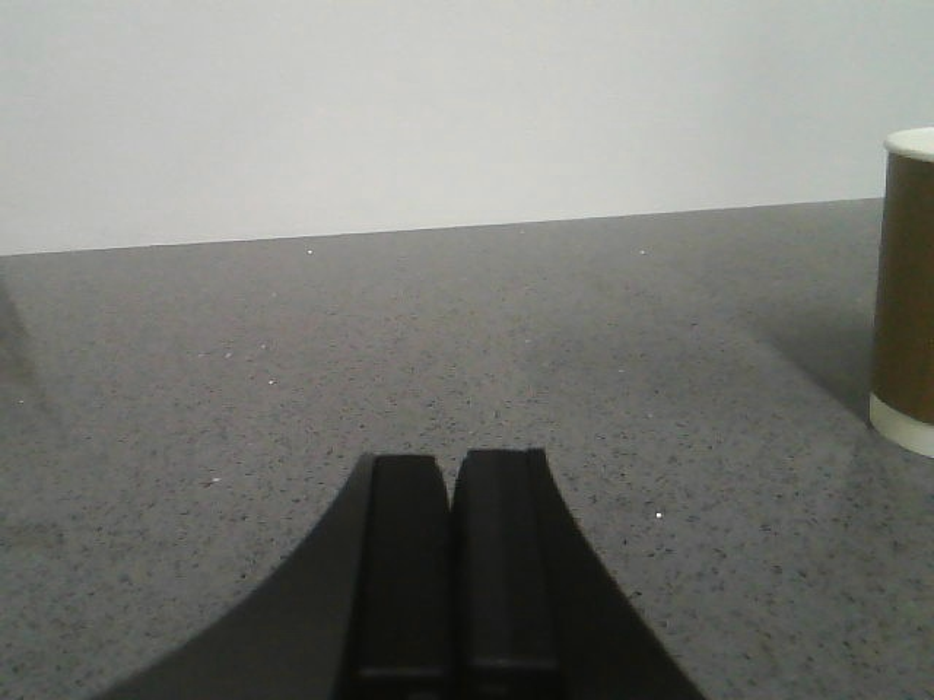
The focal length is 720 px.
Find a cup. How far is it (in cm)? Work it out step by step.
Location: (905, 292)
Edge pixels: (901, 131), (901, 445)
Apparent size = 445 - 131 = 314 px
Real size ≈ 13.7 cm
Distance = focal length × real size / apparent size = 720 × 13.7 / 314 = 31.4 cm
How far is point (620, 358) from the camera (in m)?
0.417
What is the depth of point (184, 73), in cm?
63.3
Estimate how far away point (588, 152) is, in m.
0.684
